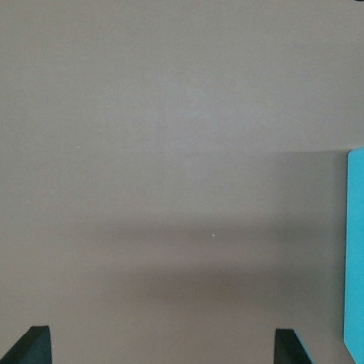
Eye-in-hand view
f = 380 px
Estimate how far from the lens the bin @ x=356, y=256 is. Give it in m.
=> Approx. 0.509 metres.
Has the point at x=232, y=5 got more than 0.36 metres of space between it and the camera?
=> Yes.
Checking: how far is the point at x=264, y=270 from my camera right now? Give it in m.
=> Approx. 0.562 metres.
Say how far the point at x=328, y=80 is from the bin @ x=356, y=256. Give it in m.
=> Approx. 0.251 metres.
distance from camera to the point at x=328, y=80? Give it in m.
=> Approx. 0.544 metres.
depth of the point at x=295, y=138
Give it in m.
=> Approx. 0.550 metres.
How far away does the point at x=319, y=258 sit from the point where this was shot? Give it in m.
=> Approx. 0.558 metres.
